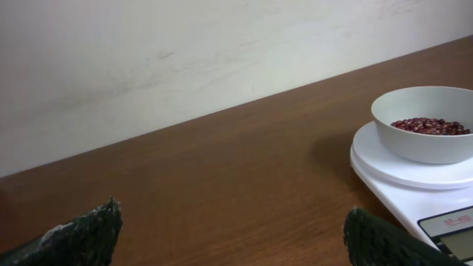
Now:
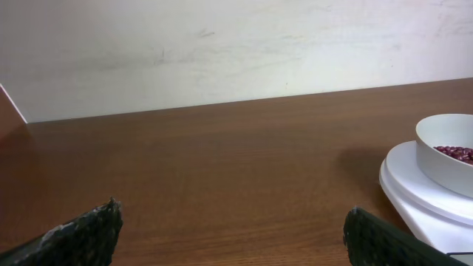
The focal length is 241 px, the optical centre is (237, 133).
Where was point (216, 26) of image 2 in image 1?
[172, 46]
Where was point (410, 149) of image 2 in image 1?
[372, 129]
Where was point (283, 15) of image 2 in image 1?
[235, 24]
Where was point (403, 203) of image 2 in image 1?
[374, 182]
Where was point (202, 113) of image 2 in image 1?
[176, 132]
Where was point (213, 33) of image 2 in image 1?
[171, 53]
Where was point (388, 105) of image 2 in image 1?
[350, 90]
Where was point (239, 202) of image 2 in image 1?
[223, 213]
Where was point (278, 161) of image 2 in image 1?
[255, 165]
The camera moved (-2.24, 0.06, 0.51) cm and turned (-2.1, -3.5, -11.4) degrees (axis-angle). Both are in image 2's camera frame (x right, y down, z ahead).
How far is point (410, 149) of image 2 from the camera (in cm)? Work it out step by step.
In image 1: (372, 129)
Lens distortion: small
With the camera's turn undone = (372, 129) rotated by (2.1, 3.5, 11.4) degrees = (391, 149)
Parallax in x = 391 - 410 = -19 px
Pixels from centre = 391 - 237 = 154 px
Depth = (focal length * move right - pixels from centre * move ahead) / parallax = (241 * (-2.24) - 154 * 0.51) / (-19) = (-539.84 - 78.54) / (-19) = -618.38 / (-19) = 32.5 cm
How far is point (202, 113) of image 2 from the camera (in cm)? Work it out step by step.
In image 1: (176, 132)
Lens distortion: small
With the camera's turn undone = (176, 132) rotated by (2.1, 3.5, 11.4) degrees = (194, 113)
Parallax in x = 194 - 202 = -8 px, too small to triangulate
Estimated depth: about 58.6 cm
